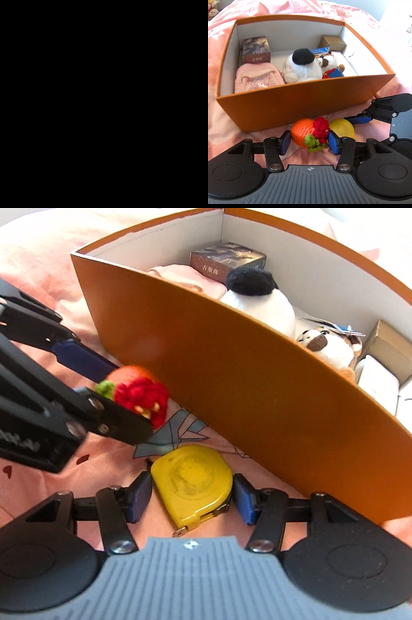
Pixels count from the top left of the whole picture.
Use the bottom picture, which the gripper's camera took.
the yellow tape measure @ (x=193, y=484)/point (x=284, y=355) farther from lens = the yellow tape measure @ (x=193, y=484)
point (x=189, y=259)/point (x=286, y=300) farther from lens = point (x=189, y=259)
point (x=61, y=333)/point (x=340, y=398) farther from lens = point (x=61, y=333)
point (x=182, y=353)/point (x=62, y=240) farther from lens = point (x=62, y=240)
